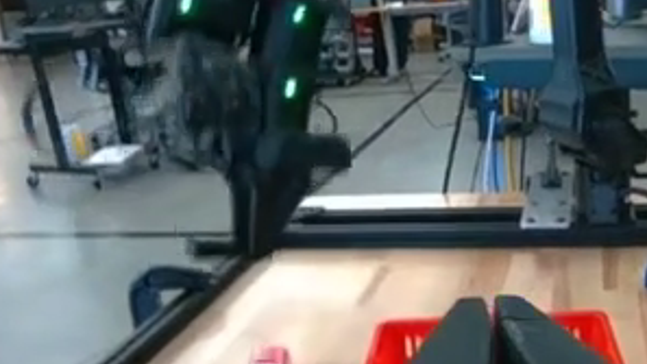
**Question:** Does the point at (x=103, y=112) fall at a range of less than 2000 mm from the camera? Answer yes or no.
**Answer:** No.

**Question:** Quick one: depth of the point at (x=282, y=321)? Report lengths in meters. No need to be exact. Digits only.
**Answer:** 0.62

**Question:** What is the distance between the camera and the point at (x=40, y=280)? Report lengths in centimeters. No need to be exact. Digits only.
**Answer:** 309

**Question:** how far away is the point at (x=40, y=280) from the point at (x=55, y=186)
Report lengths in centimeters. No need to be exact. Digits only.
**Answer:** 146

